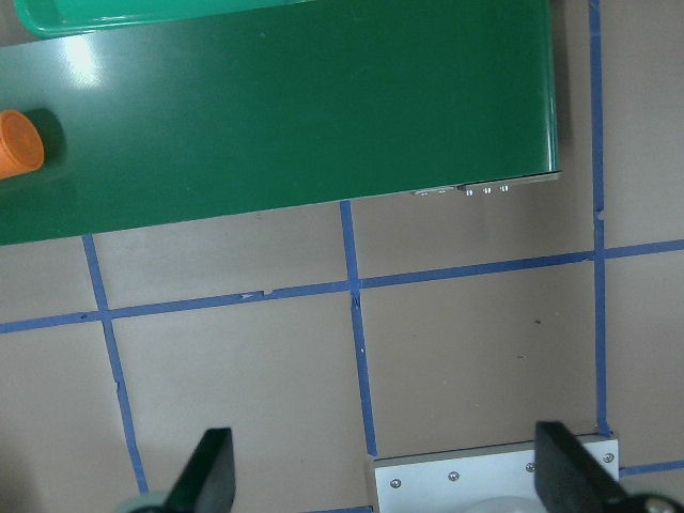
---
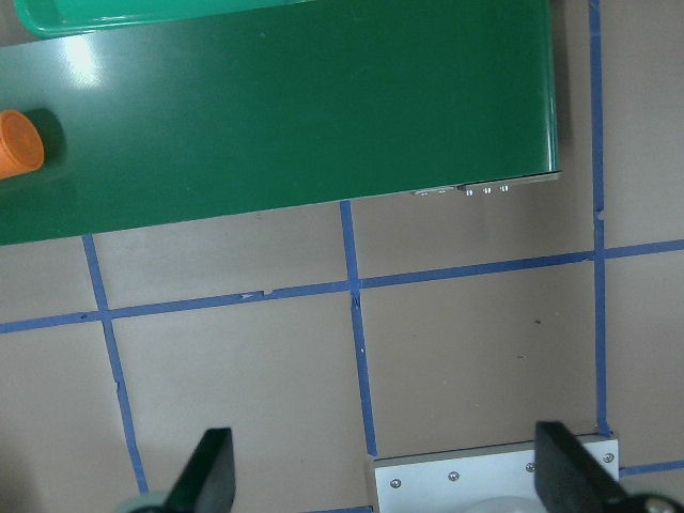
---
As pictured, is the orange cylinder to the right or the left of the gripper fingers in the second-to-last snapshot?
Left.

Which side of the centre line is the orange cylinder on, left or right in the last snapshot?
Left.

